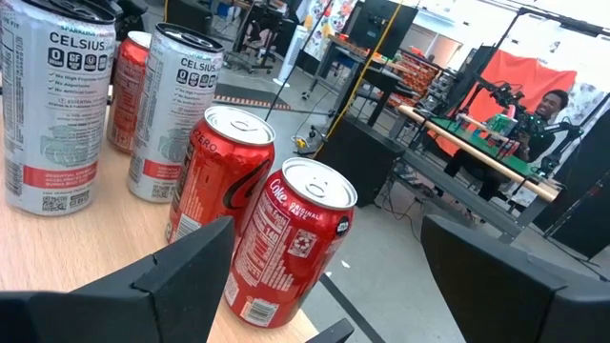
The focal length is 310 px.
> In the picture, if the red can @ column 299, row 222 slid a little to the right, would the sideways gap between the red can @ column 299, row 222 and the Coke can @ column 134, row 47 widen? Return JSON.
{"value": "yes"}
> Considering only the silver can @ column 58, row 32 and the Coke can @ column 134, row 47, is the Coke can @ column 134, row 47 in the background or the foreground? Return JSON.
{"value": "the background"}
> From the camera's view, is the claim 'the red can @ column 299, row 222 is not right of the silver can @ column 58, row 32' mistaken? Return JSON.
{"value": "yes"}
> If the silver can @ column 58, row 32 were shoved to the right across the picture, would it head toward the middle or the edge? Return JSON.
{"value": "the middle"}
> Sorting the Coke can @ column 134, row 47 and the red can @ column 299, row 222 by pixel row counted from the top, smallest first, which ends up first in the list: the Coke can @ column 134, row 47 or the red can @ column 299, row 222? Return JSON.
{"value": "the Coke can"}
